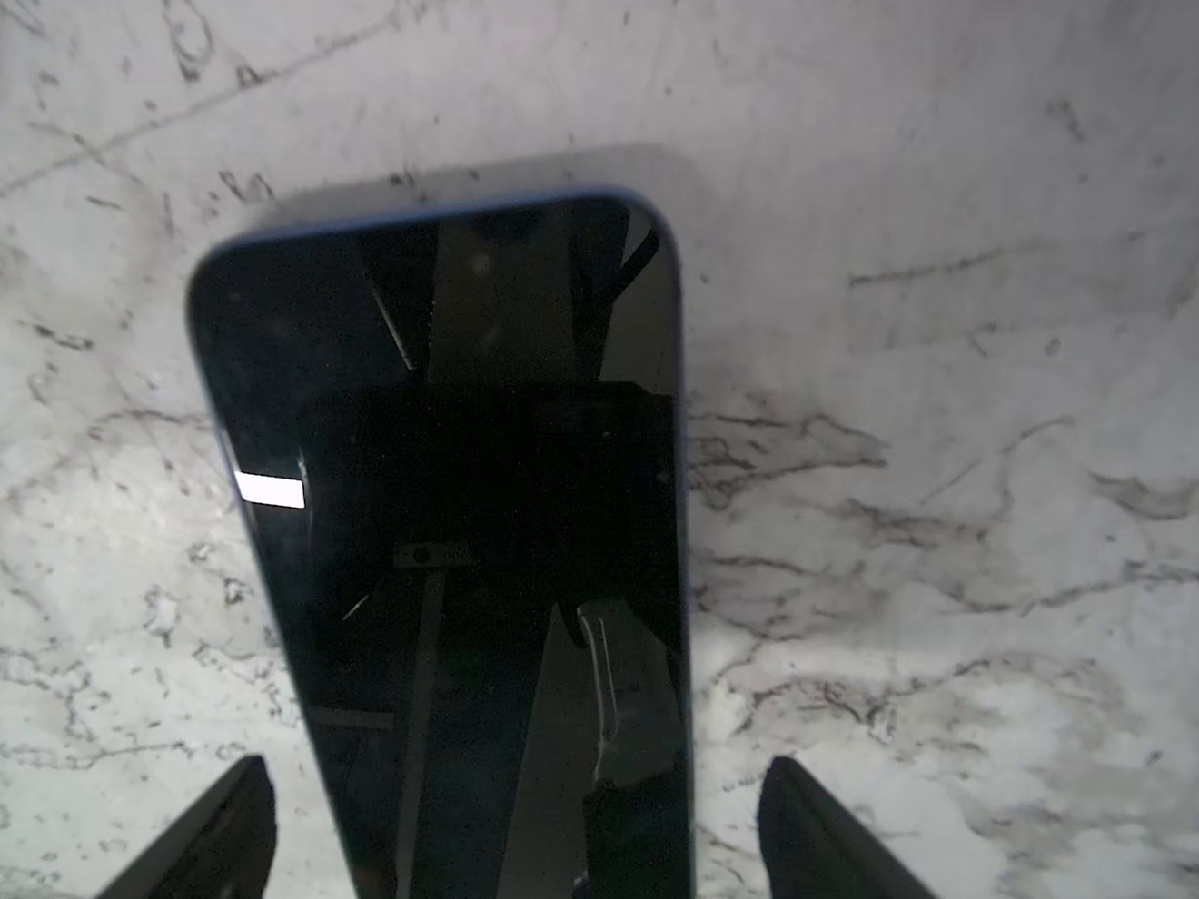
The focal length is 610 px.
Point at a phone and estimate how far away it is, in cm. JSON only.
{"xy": [397, 448], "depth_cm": 9.3}
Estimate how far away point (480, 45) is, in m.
0.086
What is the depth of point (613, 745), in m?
0.113
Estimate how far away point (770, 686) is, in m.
0.122
